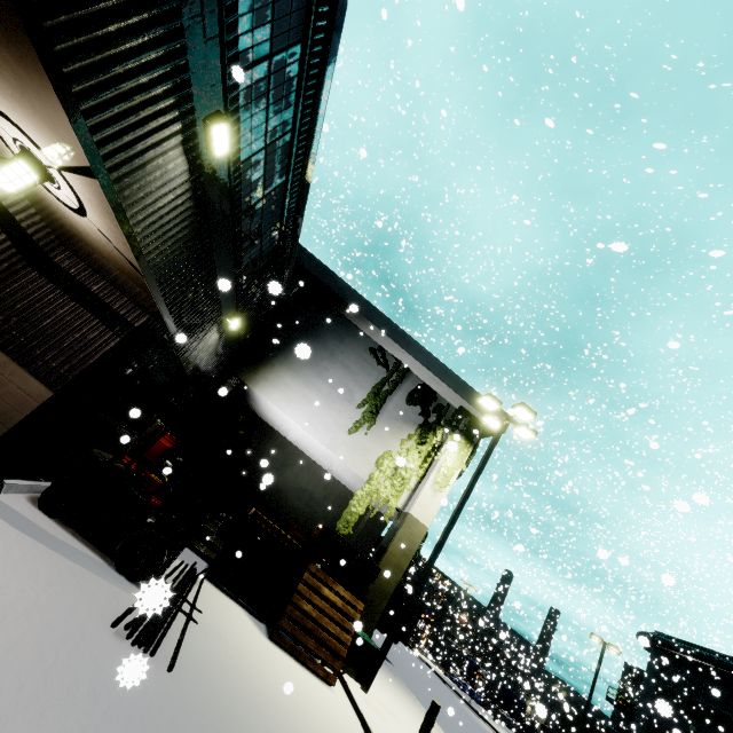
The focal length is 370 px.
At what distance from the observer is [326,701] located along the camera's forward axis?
780 centimetres

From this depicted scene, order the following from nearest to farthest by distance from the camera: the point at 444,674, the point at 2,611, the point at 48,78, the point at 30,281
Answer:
the point at 48,78 → the point at 2,611 → the point at 30,281 → the point at 444,674

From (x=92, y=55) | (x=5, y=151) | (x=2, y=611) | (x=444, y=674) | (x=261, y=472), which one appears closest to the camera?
(x=92, y=55)

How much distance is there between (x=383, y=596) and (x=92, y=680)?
10.7 metres

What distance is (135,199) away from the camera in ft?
15.0

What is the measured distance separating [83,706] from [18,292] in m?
6.16

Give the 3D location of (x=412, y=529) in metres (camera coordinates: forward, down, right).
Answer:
(13.58, 6.05, 1.72)

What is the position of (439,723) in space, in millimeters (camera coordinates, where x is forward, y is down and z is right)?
(15367, 14959, 3049)

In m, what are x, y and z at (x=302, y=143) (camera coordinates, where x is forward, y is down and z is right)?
(6.98, -4.24, -1.21)

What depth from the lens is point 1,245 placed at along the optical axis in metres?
5.73

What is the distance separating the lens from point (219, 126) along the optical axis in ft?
15.3

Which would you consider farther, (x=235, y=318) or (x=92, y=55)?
(x=235, y=318)

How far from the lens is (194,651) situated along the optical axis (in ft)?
18.4

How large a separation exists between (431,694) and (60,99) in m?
28.9

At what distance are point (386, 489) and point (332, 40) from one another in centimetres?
1305

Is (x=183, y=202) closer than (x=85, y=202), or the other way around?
(x=85, y=202)

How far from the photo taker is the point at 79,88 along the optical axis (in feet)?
10.6

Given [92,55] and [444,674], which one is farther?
[444,674]

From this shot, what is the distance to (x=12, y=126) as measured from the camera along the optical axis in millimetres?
3662

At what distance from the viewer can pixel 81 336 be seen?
6266 millimetres

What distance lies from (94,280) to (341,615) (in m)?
10.6

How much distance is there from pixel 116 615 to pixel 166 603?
4370mm

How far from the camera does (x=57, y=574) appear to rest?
4.84 meters
